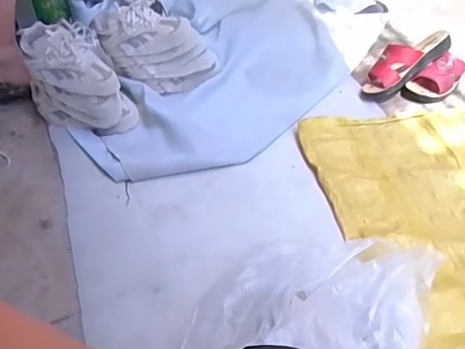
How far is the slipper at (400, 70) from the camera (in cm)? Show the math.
Edges: (365, 96), (444, 31)
Real span parallel to the image plane: about 24.9 cm
Apparent span = sqrt((444 - 365)^2 + (96 - 31)^2) = 102 px
Focal length: about 470 px
Distance from the camera = focal length * real span / apparent span = 470 * 24.9 / 102 = 114.7 cm
